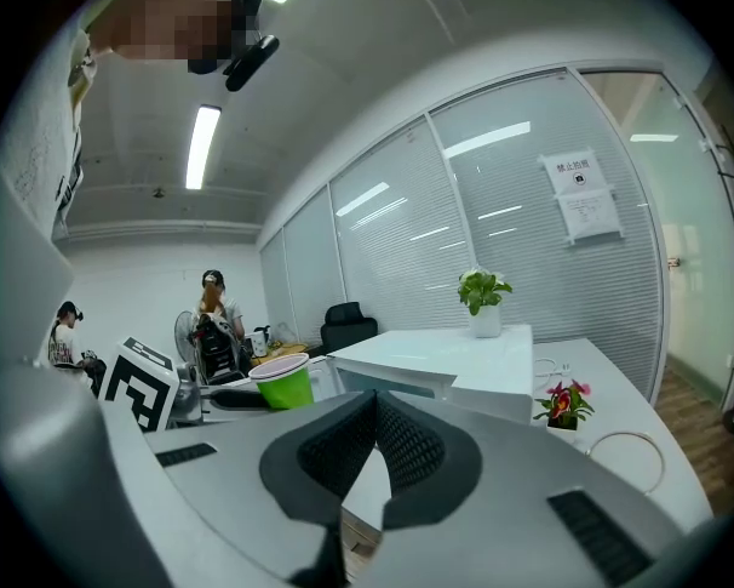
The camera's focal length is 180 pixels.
Between the spot at 373,290 and the cup at pixel 282,383, the one that comes first in depth is the cup at pixel 282,383.
As the crow flies, the cup at pixel 282,383 to the spot at 373,290 is 1.34m.
The spot at 374,240 lies at roughly 1.45m from the camera.
The spot at 337,336 lies at roughly 1.55m from the camera.
Between the spot at 356,387 and the spot at 435,323, the greater distance from the camera belongs to the spot at 435,323.
The spot at 451,286 has a depth from the camera of 1.09m.
